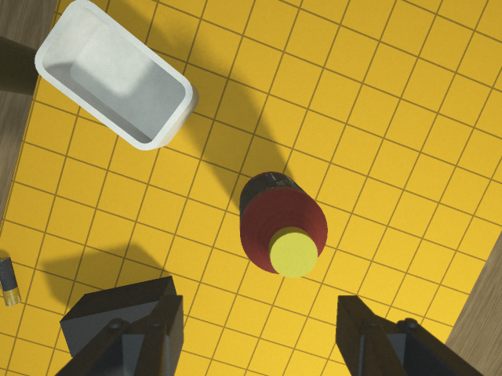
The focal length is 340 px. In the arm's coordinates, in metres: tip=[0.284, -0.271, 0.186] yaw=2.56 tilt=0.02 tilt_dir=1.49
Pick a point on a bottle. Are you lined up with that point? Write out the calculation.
Bottle: pixel (281, 225)
Going straight down, the gripper lands at: (252, 248)
Gap right in the picture ≈ 0.019 m
Gap up in the picture ≈ 0.022 m
Picture right, in the arm's axes = (cos(yaw), sin(yaw)) = (cos(2.56), sin(2.56)) = (-0.836, 0.549)
Picture up, in the arm's axes = (-sin(yaw), cos(yaw)) = (-0.549, -0.836)
Move = gap right * picture right + gap up * picture up = 0.019 * (-0.836, 0.549) + 0.022 * (-0.549, -0.836) = (-0.028, -0.008) m
Goal = tip + move = (0.284, -0.271) + (-0.028, -0.008) = (0.256, -0.279) m
Length of the move = sqrt((-0.028)^2 + (-0.008)^2) = 0.029 m
Lined up (within 0.02 m)? 0.029 >= 0.02, so no
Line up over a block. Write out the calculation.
Block: pixel (110, 307)
Going straight down, the gripper lands at: (252, 248)
Gap right in the picture ≈ -0.132 m
Gap up in the picture ≈ -0.085 m
Picture right, in the arm's axes = (cos(yaw), sin(yaw)) = (cos(2.56), sin(2.56)) = (-0.836, 0.549)
Picture up, in the arm's axes = (-sin(yaw), cos(yaw)) = (-0.549, -0.836)
Move = gap right * picture right + gap up * picture up = -0.132 * (-0.836, 0.549) + (-0.085) * (-0.549, -0.836) = (0.157, -0.001) m
Goal = tip + move = (0.284, -0.271) + (0.157, -0.001) = (0.441, -0.272) m
Length of the move = sqrt(0.157^2 + (-0.001)^2) = 0.157 m
Lined up to begin with (within 0.02 m)? 0.157 >= 0.02, so no
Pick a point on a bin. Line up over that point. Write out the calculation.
Bin: pixel (115, 77)
Going straight down, the gripper lands at: (252, 248)
Gap right in the picture ≈ -0.131 m
Gap up in the picture ≈ 0.134 m
Picture right, in the arm's axes = (cos(yaw), sin(yaw)) = (cos(2.56), sin(2.56)) = (-0.836, 0.549)
Picture up, in the arm's axes = (-sin(yaw), cos(yaw)) = (-0.549, -0.836)
Move = gap right * picture right + gap up * picture up = -0.131 * (-0.836, 0.549) + 0.134 * (-0.549, -0.836) = (0.036, -0.184) m
Goal = tip + move = (0.284, -0.271) + (0.036, -0.184) = (0.320, -0.455) m
Length of the move = sqrt(0.036^2 + (-0.184)^2) = 0.187 m
Lined up to begin with (within 0.02 m)? 0.187 >= 0.02, so no
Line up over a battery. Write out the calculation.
Battery: pixel (9, 282)
Going straight down, the gripper lands at: (252, 248)
Gap right in the picture ≈ -0.249 m
Gap up in the picture ≈ -0.076 m
Picture right, in the arm's axes = (cos(yaw), sin(yaw)) = (cos(2.56), sin(2.56)) = (-0.836, 0.549)
Picture up, in the arm's axes = (-sin(yaw), cos(yaw)) = (-0.549, -0.836)
Move = gap right * picture right + gap up * picture up = -0.249 * (-0.836, 0.549) + (-0.076) * (-0.549, -0.836) = (0.250, -0.073) m
Goal = tip + move = (0.284, -0.271) + (0.250, -0.073) = (0.534, -0.344) m
Length of the move = sqrt(0.250^2 + (-0.073)^2) = 0.260 m
Lined up to begin with (within 0.02 m)? 0.260 >= 0.02, so no
